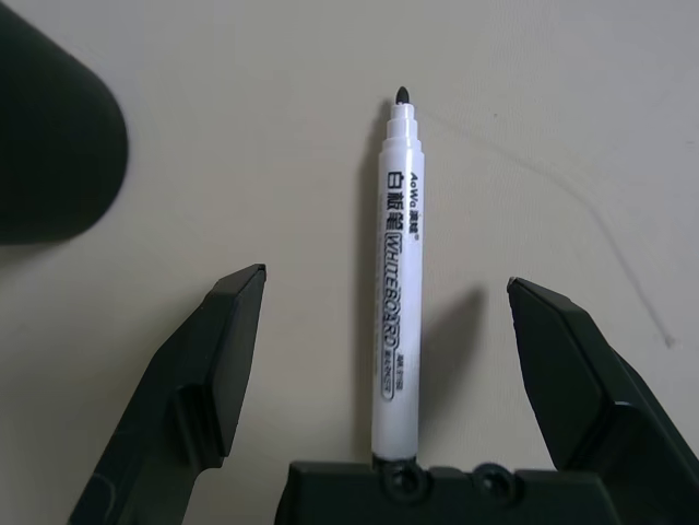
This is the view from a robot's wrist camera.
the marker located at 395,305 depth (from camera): 5.0 inches
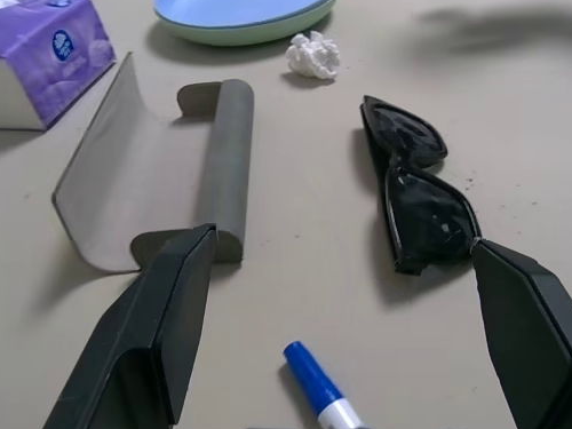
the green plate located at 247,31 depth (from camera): 16.1 inches
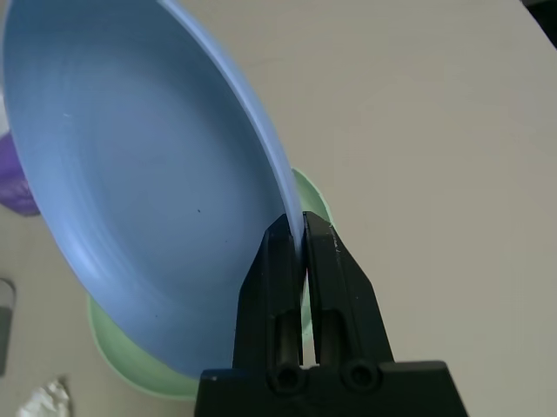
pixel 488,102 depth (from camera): 11.1 inches
